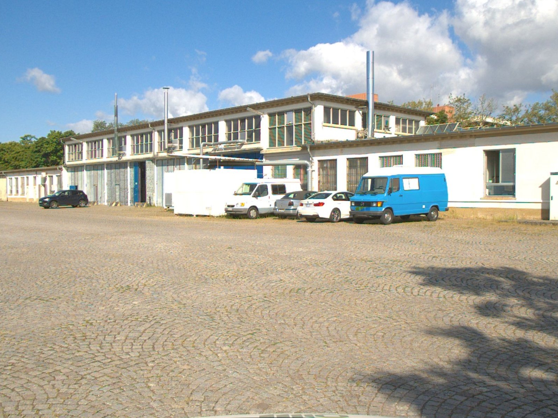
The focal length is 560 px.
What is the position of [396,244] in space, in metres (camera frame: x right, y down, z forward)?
(3.29, 0.93, 15.82)

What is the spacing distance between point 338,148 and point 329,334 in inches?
1130

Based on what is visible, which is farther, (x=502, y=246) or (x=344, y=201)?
(x=344, y=201)

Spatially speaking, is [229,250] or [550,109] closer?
[229,250]

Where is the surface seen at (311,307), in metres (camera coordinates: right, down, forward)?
(0.45, 1.32, 7.93)

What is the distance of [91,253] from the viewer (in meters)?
13.3

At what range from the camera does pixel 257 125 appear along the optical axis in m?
41.2

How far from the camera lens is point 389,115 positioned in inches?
1635

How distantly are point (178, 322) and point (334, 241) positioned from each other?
10.2 metres

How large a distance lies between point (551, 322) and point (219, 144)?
37423mm

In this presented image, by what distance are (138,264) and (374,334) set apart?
6.36 metres

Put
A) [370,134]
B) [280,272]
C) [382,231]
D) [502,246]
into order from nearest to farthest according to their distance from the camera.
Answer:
[280,272], [502,246], [382,231], [370,134]

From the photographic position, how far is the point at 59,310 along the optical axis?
23.8 feet

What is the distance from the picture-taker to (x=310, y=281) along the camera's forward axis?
9.86m

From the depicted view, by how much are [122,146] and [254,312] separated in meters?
51.1

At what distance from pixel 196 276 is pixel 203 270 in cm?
64

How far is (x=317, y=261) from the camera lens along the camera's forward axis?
12.2 meters

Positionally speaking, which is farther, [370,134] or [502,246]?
[370,134]

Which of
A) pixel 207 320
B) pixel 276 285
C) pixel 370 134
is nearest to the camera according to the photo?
pixel 207 320

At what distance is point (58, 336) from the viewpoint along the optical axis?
5875 millimetres

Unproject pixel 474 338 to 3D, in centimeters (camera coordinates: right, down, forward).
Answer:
(218, 138, 633)

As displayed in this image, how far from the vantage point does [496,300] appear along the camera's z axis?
8.53 m

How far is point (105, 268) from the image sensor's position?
1071cm
